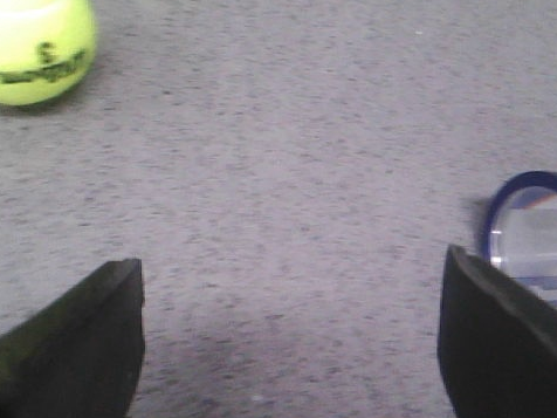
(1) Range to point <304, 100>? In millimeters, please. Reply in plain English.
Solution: Close to 333 millimetres.
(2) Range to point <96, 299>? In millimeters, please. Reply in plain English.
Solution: Close to 98 millimetres.
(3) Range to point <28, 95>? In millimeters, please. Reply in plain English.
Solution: Close to 254 millimetres.
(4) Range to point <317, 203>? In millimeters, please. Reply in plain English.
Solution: Close to 302 millimetres.
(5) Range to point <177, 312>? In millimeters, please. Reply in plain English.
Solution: Close to 256 millimetres.
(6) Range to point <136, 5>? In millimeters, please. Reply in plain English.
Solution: Close to 331 millimetres.
